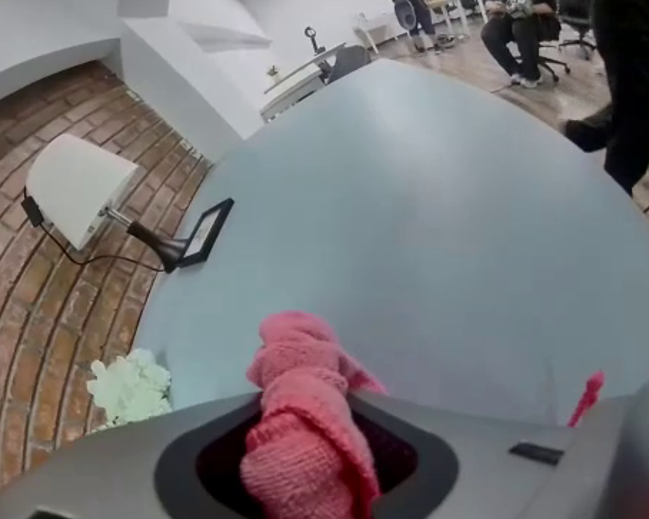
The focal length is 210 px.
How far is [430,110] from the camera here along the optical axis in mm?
276

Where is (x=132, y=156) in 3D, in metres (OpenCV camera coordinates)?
(-0.585, -0.349, 0.493)

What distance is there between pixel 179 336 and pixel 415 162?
39.0 centimetres

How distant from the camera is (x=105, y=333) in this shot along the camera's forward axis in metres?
0.301

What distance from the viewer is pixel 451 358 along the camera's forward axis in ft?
0.381

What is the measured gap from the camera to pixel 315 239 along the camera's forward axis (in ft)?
0.771

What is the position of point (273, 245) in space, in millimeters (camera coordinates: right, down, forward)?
(-63, -19, 266)

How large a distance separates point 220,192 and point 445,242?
0.537 m

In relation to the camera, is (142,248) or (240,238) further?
(142,248)

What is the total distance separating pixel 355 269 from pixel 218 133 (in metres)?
0.886

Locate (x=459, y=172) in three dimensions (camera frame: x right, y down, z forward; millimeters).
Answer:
(132, -86, 193)

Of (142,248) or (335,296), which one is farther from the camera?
(142,248)

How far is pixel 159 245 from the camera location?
0.396 meters

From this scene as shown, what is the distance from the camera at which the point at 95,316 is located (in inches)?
11.57

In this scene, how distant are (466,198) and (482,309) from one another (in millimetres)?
101

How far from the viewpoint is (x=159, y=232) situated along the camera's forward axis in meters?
0.521

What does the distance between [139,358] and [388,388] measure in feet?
0.999

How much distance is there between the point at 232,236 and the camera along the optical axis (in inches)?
13.40

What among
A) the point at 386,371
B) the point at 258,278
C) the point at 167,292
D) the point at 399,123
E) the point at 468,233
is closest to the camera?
the point at 386,371

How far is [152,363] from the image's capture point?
0.699 feet

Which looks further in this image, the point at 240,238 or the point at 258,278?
the point at 240,238

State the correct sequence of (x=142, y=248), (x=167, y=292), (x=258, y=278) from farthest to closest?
(x=142, y=248) > (x=167, y=292) > (x=258, y=278)

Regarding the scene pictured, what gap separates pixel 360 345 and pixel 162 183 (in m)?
0.772
